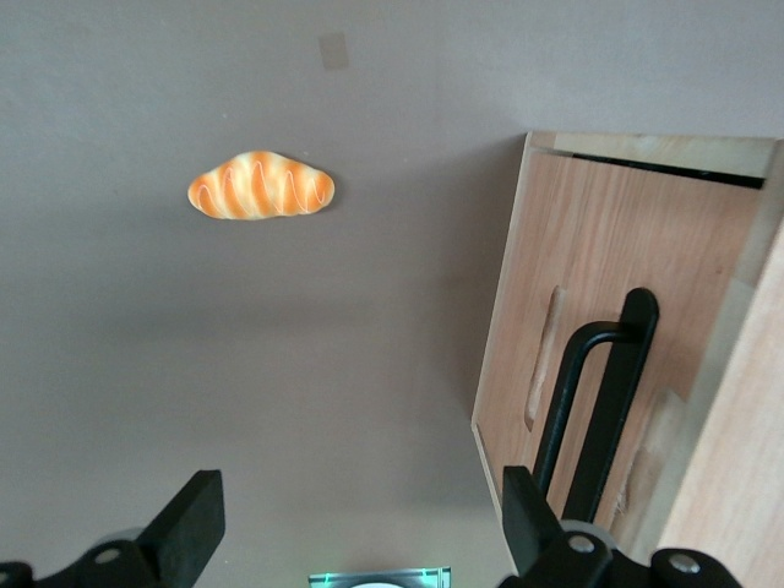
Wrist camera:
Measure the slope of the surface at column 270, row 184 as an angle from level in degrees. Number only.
11
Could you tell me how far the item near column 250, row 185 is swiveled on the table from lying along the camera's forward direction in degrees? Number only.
87
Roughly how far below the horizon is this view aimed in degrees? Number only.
71
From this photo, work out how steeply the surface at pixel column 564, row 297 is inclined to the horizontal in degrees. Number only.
89
